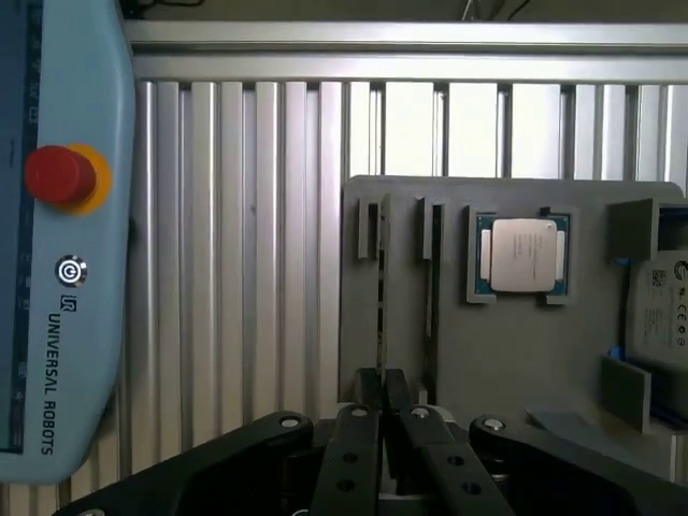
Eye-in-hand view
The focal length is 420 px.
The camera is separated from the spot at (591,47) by 0.261 meters.
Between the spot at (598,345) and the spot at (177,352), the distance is 0.262 meters.
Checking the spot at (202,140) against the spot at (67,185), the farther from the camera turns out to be the spot at (202,140).
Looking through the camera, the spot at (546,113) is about 0.261 meters away.
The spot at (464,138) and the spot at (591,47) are 0.097 meters apart.
